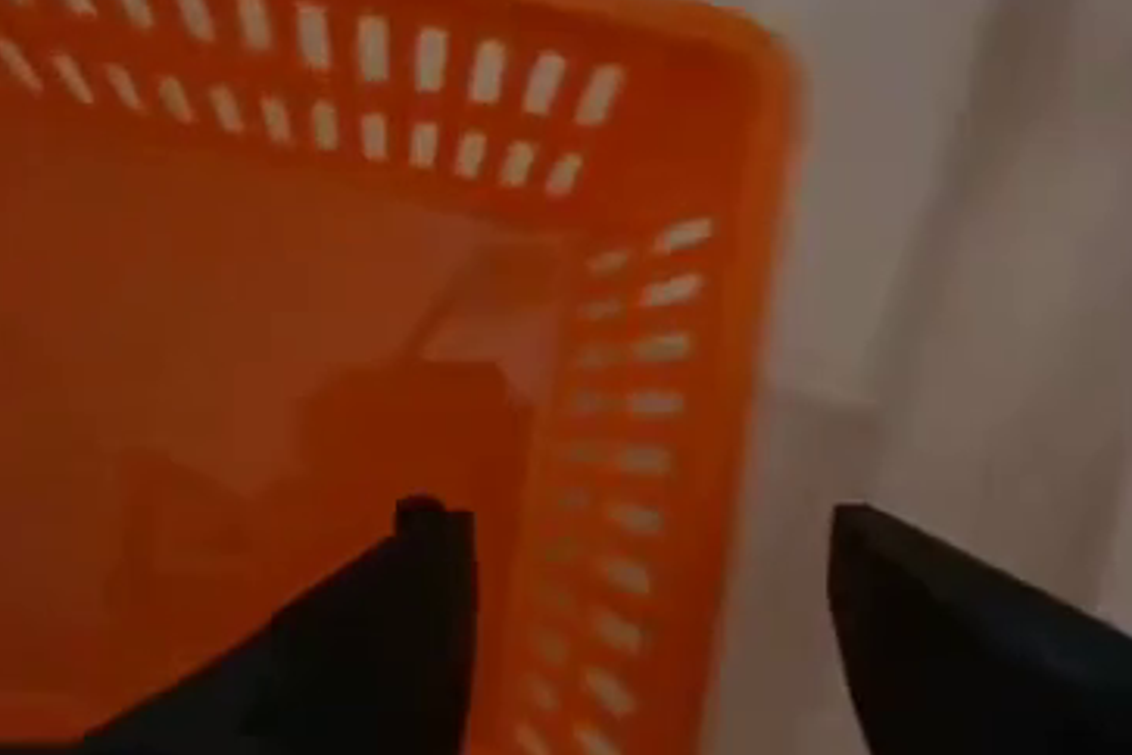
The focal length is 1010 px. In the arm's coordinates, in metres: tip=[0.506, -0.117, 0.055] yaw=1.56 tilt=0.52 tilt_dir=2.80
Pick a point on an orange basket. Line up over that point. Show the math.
Orange basket: at (166, 216)
Going straight down, the gripper lands at: (671, 560)
Gap right in the picture ≈ -0.066 m
Gap up in the picture ≈ 0.051 m
Picture right, in the arm's axes = (cos(yaw), sin(yaw)) = (cos(1.56), sin(1.56)) = (0.011, 1.000)
Picture up, in the arm's axes = (-sin(yaw), cos(yaw)) = (-1.000, 0.011)
Move = gap right × picture right + gap up × picture up = -0.066 × (0.011, 1.000) + 0.051 × (-1.000, 0.011) = (-0.052, -0.065) m
New position = tip + move = (0.506, -0.117) + (-0.052, -0.065) = (0.454, -0.182) m
Distance to move = √((-0.052)² + (-0.065)²) = 0.083 m
Lined up to begin with (within 0.02 m)? 0.083 ≥ 0.02, so no
